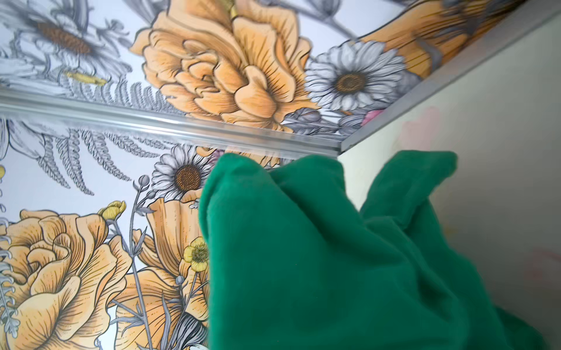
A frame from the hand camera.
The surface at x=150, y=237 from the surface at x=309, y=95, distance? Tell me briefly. Best guess: 373 millimeters.
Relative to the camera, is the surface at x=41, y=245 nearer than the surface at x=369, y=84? No
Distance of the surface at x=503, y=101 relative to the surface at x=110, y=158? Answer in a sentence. My estimate is 553 millimeters.
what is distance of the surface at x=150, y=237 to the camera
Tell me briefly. Estimated at 374 millimeters.
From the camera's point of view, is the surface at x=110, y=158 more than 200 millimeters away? Yes
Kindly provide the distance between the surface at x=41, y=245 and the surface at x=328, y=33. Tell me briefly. approx 556 millimeters
